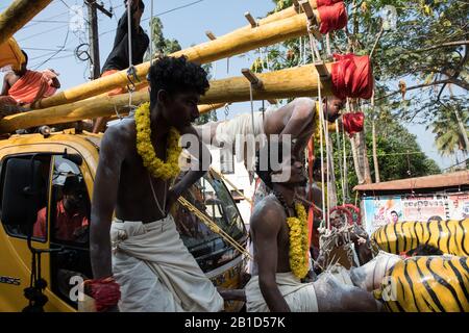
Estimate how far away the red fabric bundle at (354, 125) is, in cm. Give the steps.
Opposite edges: (350, 112), (350, 136)
Real span ≈ 24.8 cm
Span in pixels = 136 − 112 = 24 px
Focal length ≈ 410 px
Depth = focal length × real span / span in pixels = 410 × 24.8 / 24 = 423.7 cm
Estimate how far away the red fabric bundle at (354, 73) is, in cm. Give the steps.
Opposite edges: (352, 53), (352, 98)
Real span ≈ 24.1 cm
Span in pixels = 98 − 53 = 45 px
Depth = focal length × real span / span in pixels = 410 × 24.1 / 45 = 219.6 cm
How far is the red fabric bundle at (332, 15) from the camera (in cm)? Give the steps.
Opposite edges: (319, 21), (347, 14)
Real span ≈ 17.2 cm
Span in pixels = √((347 − 319)² + (21 − 14)²) = 29 px
Depth = focal length × real span / span in pixels = 410 × 17.2 / 29 = 243.2 cm
